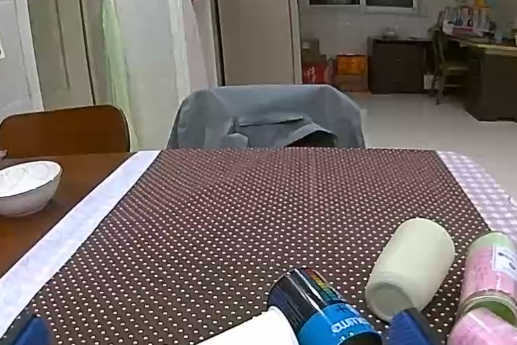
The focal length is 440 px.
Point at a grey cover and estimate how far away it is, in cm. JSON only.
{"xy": [271, 118], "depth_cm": 114.9}
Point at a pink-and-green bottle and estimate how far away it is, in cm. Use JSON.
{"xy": [491, 278], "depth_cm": 35.5}
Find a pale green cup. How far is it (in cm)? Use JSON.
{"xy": [409, 268], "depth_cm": 39.2}
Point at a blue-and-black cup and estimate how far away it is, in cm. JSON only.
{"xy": [328, 336], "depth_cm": 33.0}
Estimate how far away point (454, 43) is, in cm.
394.1
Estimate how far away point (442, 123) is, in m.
3.462
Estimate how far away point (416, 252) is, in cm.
40.7
